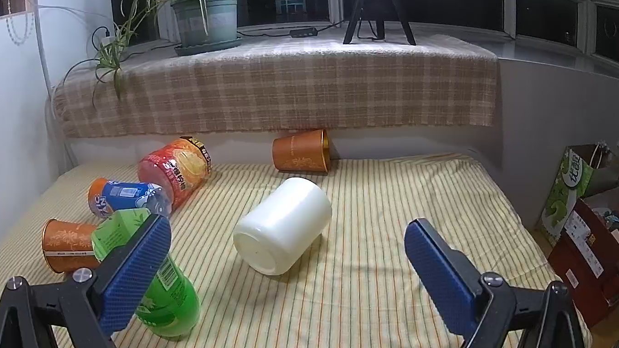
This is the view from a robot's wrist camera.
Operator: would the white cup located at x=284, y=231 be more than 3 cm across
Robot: yes
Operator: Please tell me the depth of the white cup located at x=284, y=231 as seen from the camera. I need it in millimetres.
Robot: Maybe 258 mm.
